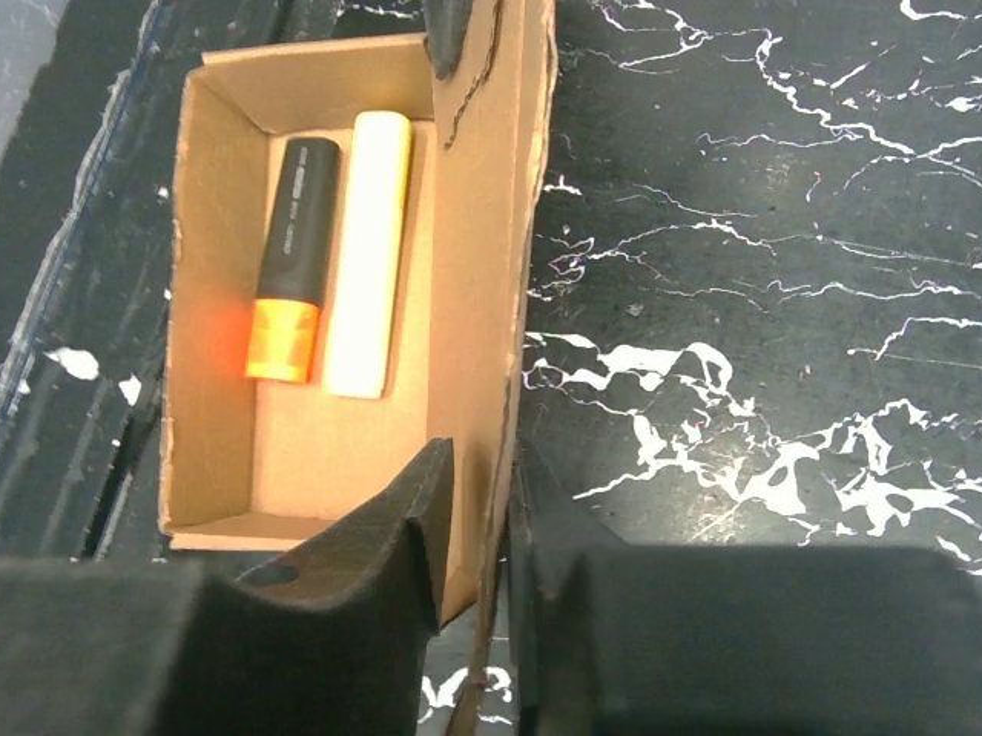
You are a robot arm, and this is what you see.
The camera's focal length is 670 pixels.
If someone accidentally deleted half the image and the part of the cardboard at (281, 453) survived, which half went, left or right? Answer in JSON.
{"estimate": "right"}

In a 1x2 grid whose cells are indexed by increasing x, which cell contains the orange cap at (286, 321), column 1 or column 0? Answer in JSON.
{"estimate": "column 0"}

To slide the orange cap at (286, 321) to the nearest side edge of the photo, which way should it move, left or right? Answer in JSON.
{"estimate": "left"}

